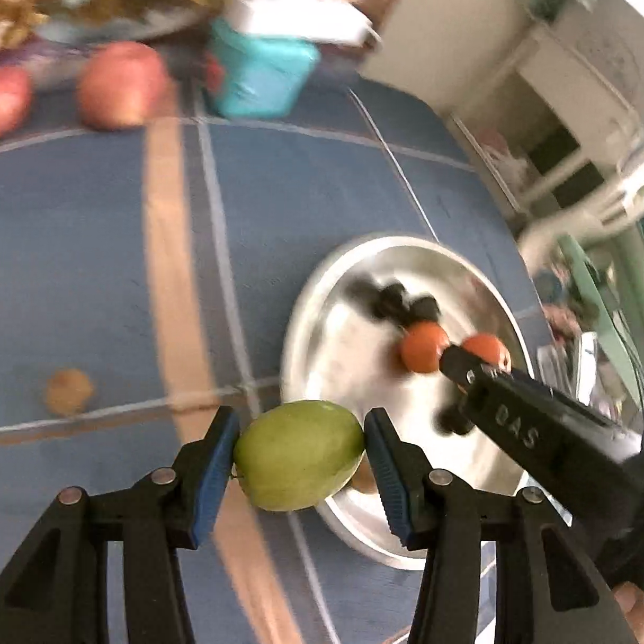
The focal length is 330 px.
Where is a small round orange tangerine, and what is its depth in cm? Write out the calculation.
Location: (423, 346)
Opposite edges: (413, 371), (434, 322)
Apparent size = √((434 - 413)² + (371 - 322)²) = 53 px
Physical size ≈ 3.6 cm
Depth = focal length × physical size / apparent size = 330 × 3.6 / 53 = 22.4 cm
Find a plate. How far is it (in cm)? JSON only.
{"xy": [340, 356], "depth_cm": 21.0}
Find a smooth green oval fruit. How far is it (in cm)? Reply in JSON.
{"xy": [299, 451], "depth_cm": 9.8}
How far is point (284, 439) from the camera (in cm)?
10.0
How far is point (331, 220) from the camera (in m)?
0.242
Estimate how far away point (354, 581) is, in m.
0.162
